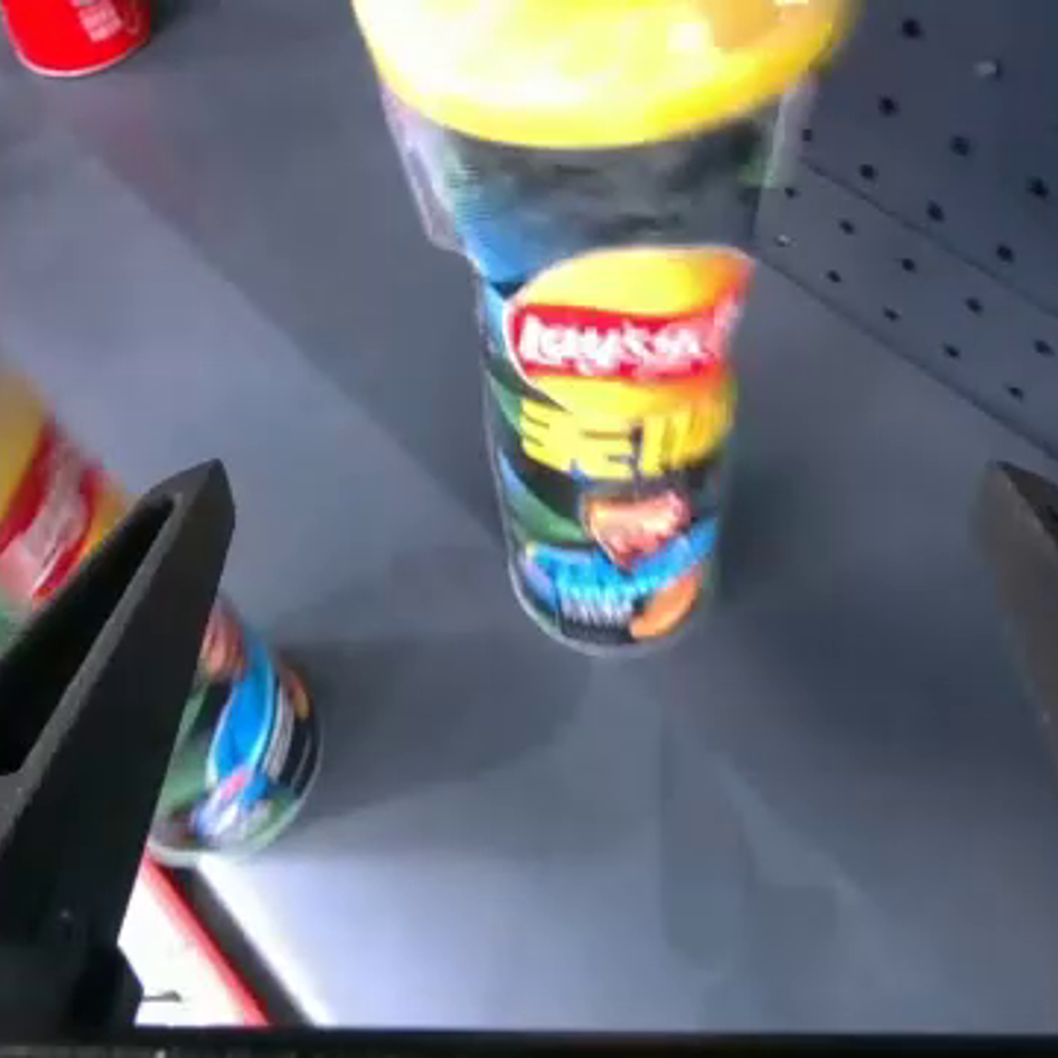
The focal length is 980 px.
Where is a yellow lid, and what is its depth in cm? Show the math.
Position in the image: (574, 74)
Endpoints: (383, 74), (800, 74)
Size in the image = 800 - 383 = 417 px
Real size ≈ 5.5 cm
Distance from the camera = focal length · real size / size in the image = 980 · 5.5 / 417 = 12.9 cm
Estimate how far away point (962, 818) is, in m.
0.28
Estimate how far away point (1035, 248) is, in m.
0.28
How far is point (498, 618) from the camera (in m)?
0.32
